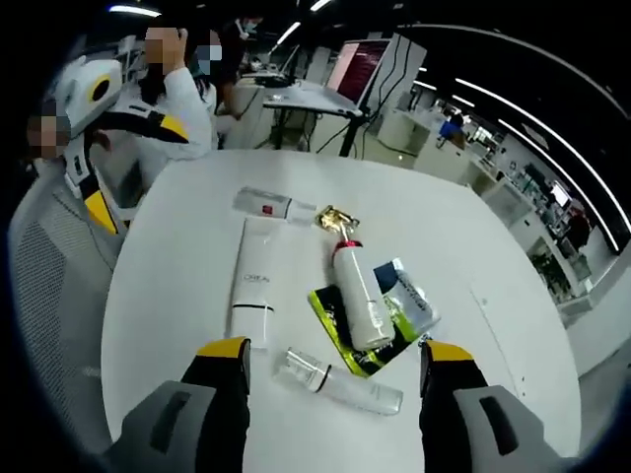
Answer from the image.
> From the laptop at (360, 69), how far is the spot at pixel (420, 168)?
261.7 cm.
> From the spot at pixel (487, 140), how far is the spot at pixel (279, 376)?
590.6 cm.
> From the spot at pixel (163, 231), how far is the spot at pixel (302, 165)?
33.1 cm.
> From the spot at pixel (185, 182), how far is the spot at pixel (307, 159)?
29.3 cm.
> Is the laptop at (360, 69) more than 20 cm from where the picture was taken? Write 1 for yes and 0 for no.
1
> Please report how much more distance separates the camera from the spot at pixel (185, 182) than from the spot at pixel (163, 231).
8.2 cm.
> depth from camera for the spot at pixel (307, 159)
48.5 cm.
